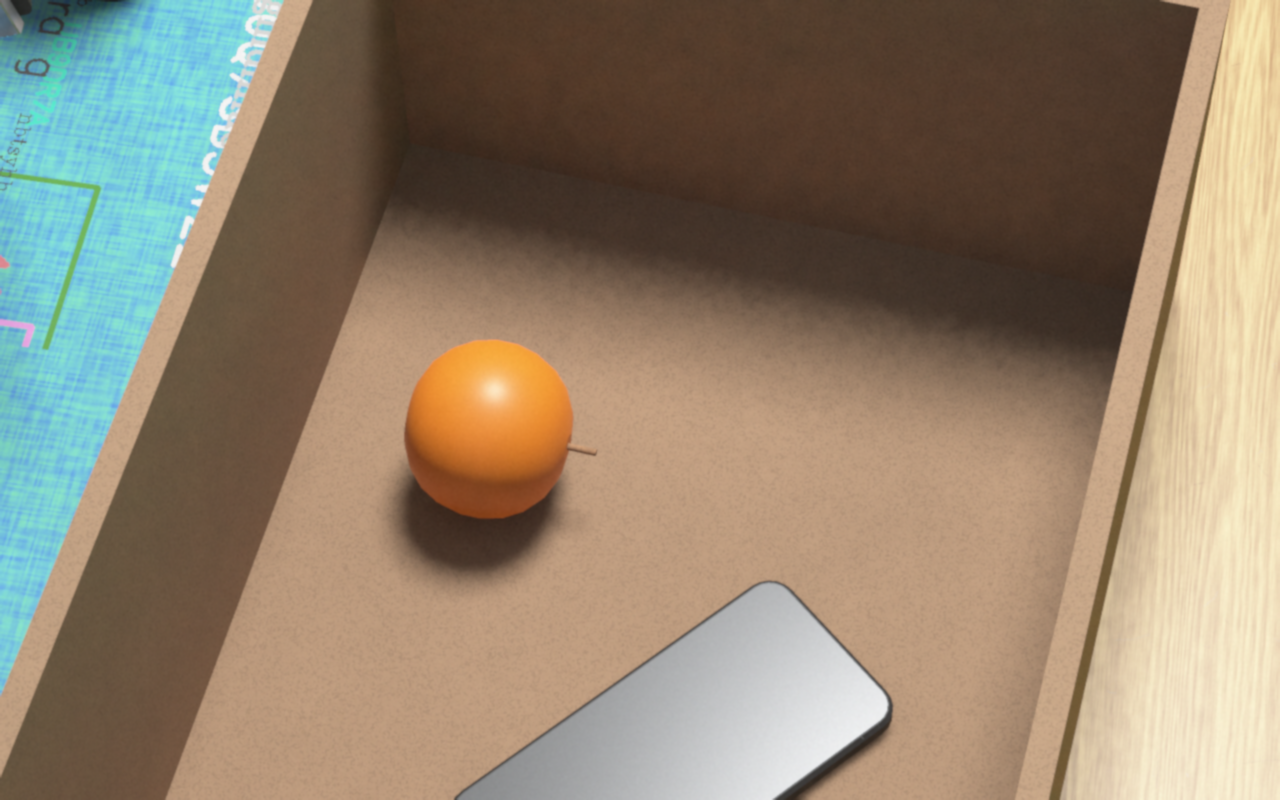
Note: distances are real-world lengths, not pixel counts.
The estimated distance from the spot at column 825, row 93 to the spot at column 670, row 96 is 0.06 meters.
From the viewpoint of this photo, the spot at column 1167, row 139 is 1.22 meters away.
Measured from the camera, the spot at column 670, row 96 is 1.27 meters away.
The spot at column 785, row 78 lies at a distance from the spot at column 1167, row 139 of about 0.13 meters.
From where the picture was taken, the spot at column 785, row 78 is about 1.25 meters away.
